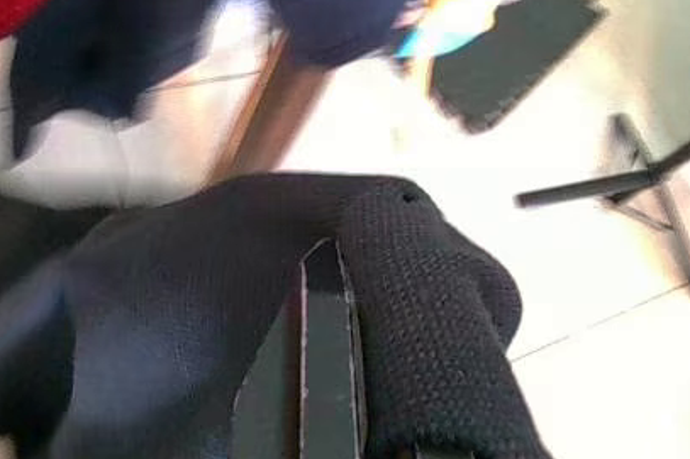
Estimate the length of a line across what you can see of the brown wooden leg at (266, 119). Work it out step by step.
Actual size ≈ 5.9 cm
Endpoints: (243, 107), (296, 135)
Size in the image = √((296 - 243)² + (135 - 107)²) = 60 px
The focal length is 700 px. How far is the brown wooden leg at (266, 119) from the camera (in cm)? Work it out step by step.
Distance from the camera = focal length × actual size / size in the image = 700 × 5.9 / 60 = 68.8 cm
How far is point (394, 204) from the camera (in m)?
0.102
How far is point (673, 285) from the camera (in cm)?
125.6
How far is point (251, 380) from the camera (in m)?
0.072
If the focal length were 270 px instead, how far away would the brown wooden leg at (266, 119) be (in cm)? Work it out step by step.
Distance from the camera = focal length × actual size / size in the image = 270 × 5.9 / 60 = 26.6 cm
